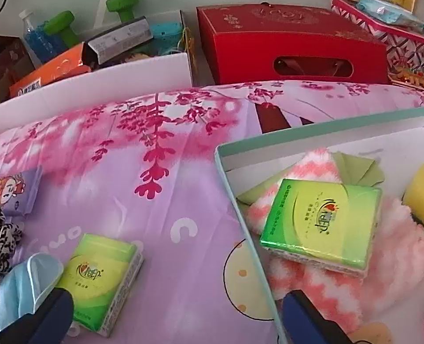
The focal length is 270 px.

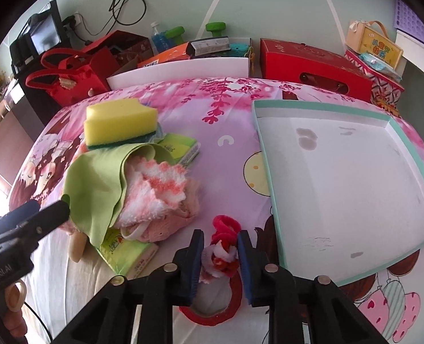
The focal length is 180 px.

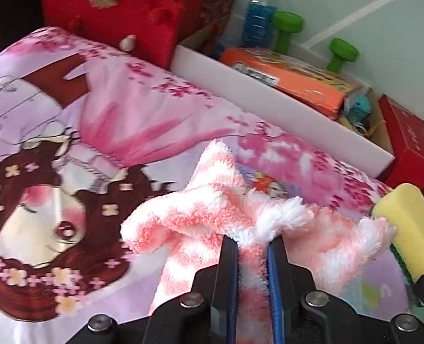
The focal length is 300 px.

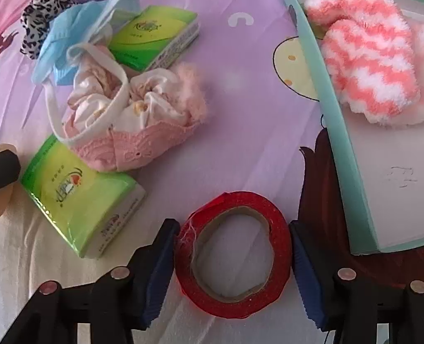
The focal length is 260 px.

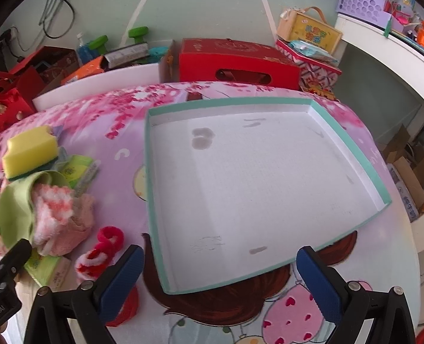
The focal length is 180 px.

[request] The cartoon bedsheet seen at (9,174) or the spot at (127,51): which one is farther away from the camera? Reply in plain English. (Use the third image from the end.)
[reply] The spot at (127,51), I'd say.
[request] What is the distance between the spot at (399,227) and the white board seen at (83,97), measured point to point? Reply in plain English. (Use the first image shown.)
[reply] Looks like 15.6 inches.
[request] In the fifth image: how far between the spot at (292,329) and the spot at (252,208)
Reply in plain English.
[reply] My estimate is 5.1 inches.
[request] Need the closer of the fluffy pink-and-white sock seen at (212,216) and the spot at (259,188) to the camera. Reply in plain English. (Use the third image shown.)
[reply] The fluffy pink-and-white sock seen at (212,216) is nearer.
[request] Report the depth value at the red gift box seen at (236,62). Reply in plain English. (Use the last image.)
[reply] About 16.1 inches.
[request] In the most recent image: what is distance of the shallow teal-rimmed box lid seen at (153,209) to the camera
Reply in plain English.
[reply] 6.3 inches.
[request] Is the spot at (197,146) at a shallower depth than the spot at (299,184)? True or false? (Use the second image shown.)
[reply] false
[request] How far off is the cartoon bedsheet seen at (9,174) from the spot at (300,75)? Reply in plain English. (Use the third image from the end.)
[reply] Somewhere around 17.2 inches.
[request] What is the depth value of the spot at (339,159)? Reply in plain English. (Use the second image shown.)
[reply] 7.2 inches.
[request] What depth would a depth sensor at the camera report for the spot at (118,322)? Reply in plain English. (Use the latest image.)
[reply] 3.8 inches, roughly.
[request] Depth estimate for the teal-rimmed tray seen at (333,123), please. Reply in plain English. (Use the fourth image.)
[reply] Its depth is about 4.7 inches.
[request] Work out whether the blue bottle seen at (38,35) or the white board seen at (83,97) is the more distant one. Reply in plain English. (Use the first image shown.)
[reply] The blue bottle is farther.
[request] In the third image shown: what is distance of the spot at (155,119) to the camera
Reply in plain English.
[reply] The spot at (155,119) sits about 14.0 inches away.
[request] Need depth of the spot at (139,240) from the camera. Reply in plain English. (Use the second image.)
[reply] Depth: 5.1 inches.
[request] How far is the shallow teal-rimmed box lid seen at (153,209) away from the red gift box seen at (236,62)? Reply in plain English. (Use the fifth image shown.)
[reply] 16.5 inches
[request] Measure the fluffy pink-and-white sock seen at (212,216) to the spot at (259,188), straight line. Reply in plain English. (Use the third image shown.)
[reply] approx 7.8 inches
